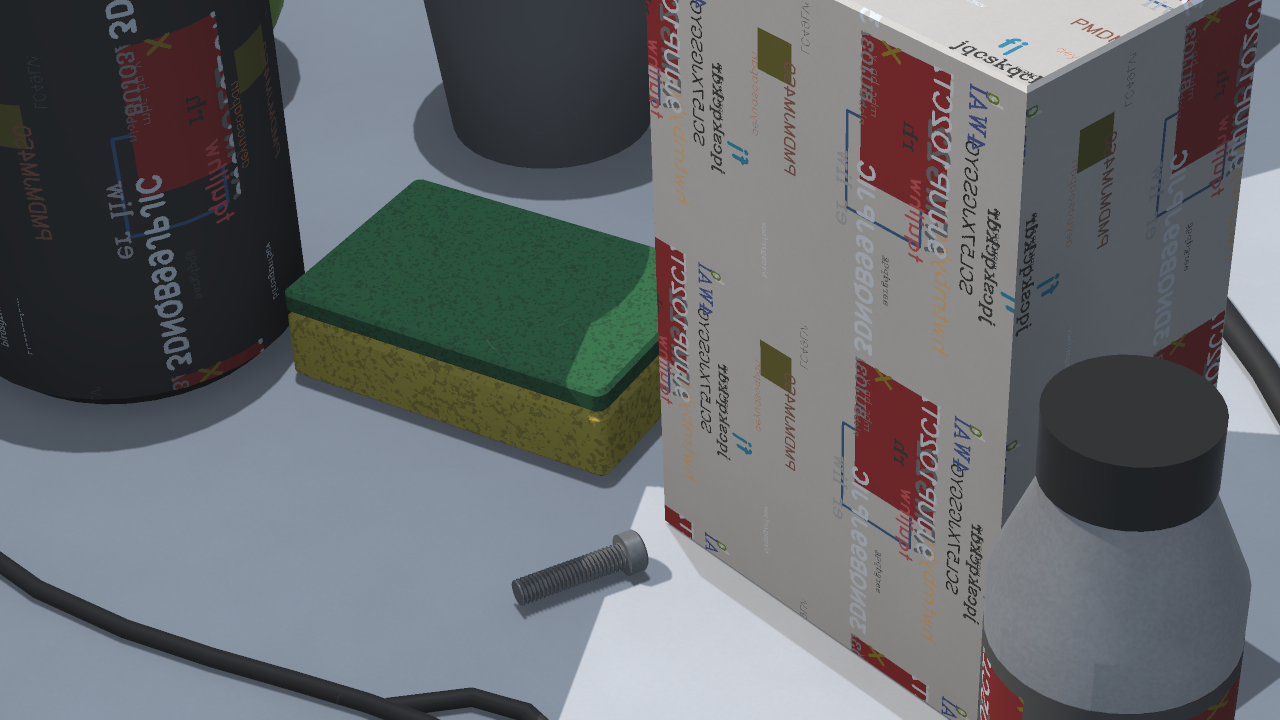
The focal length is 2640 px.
The distance from the camera to the bottle located at (1118, 556) is 16.6 inches.
Compared with the point at (970, 113), the bolt located at (584, 568) is farther from the lens by 4.5 inches.
Seen from the camera, of the point at (982, 328) and the sponge located at (489, 324) the further one is the sponge located at (489, 324).
